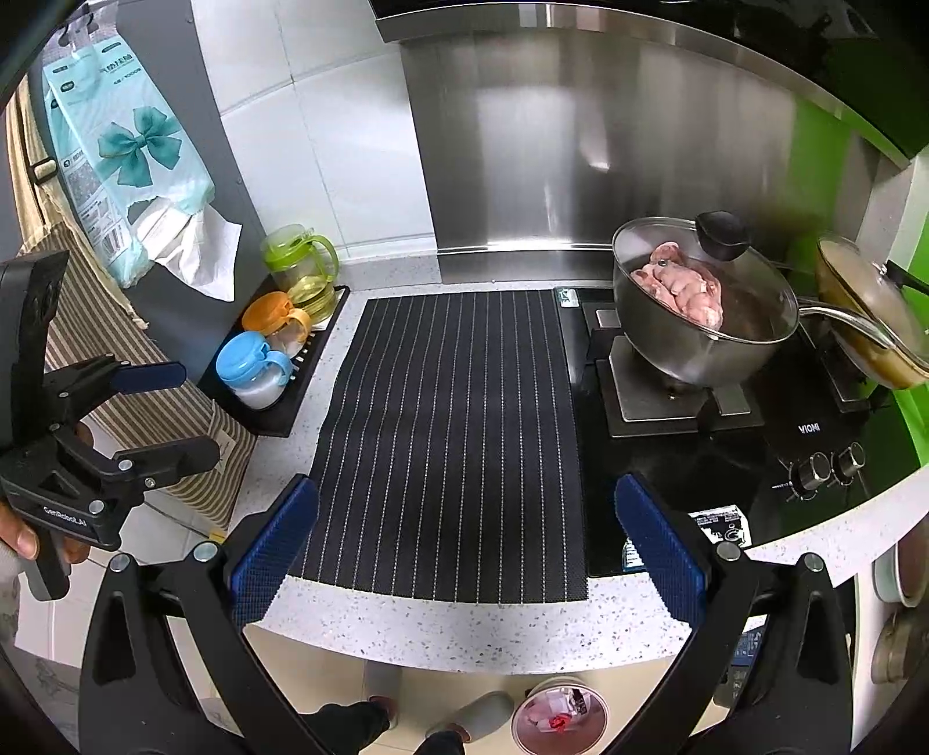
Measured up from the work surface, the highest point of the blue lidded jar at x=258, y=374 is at 9 cm.
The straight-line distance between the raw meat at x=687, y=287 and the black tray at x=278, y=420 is 52 cm.
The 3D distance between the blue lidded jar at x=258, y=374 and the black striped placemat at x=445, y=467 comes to 27 cm.
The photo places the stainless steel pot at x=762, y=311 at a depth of 30 cm.
